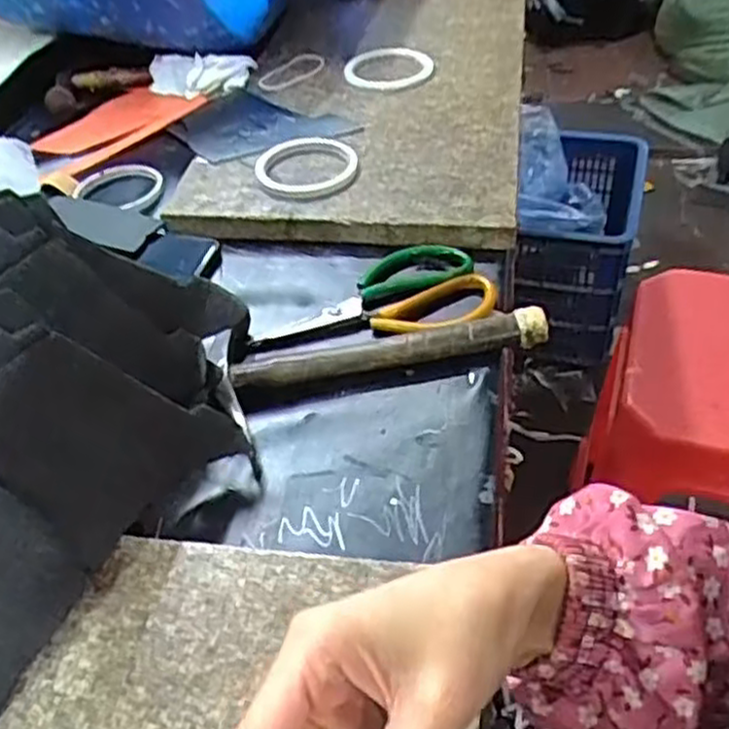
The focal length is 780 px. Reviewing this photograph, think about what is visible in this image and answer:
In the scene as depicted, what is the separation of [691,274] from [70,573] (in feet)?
2.583

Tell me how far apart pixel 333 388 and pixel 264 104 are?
1.330 feet

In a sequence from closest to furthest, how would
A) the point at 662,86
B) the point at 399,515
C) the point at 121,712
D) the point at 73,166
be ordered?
the point at 121,712
the point at 399,515
the point at 73,166
the point at 662,86

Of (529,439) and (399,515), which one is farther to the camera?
(529,439)

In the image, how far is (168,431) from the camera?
0.451 m

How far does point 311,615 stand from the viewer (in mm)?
247

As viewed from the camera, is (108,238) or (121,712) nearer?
(121,712)

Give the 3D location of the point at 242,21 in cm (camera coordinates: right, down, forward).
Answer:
(-13.6, -38.1, 86.6)

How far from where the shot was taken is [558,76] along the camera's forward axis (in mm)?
2007

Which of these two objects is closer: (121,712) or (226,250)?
(121,712)

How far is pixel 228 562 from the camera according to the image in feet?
1.372

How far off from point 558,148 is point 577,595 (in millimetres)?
1337

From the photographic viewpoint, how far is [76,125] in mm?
857

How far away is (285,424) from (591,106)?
174.0 centimetres

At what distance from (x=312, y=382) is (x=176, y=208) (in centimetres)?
25.1

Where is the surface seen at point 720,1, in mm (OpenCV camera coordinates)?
(875, -892, 1913)

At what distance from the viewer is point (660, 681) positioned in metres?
0.294

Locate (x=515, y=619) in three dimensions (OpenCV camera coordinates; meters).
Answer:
(0.050, 0.085, 0.259)

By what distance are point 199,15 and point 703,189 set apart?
4.280 ft

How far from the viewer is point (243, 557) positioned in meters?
0.420

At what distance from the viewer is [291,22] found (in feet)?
3.005

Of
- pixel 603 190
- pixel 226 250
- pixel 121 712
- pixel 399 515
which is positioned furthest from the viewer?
pixel 603 190

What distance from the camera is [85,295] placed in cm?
45.6
